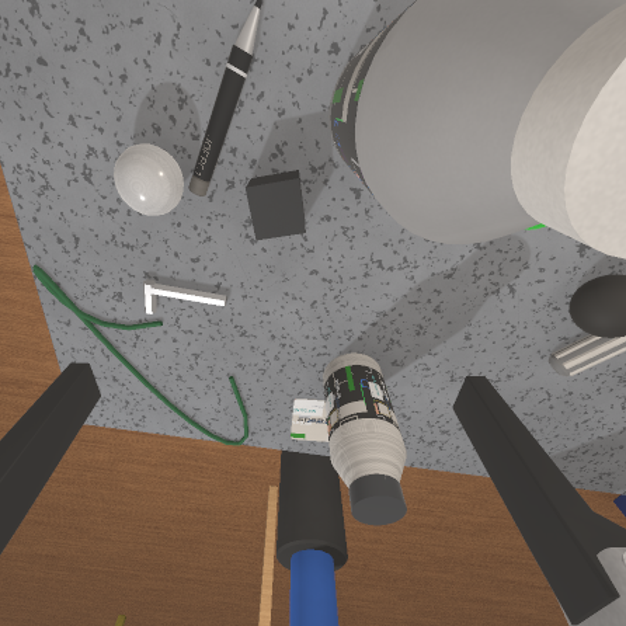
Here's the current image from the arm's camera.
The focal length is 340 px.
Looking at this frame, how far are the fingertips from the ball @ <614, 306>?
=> 22.3 centimetres
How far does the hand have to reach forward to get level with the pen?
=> 13.5 centimetres
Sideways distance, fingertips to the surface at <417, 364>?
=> Right 11.0 centimetres
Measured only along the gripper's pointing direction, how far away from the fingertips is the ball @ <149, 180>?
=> 11.1 centimetres
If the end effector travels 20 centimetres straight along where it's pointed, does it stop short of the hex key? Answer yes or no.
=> No
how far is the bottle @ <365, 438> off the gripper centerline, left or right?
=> Right 5.2 centimetres
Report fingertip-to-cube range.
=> 11.8 centimetres
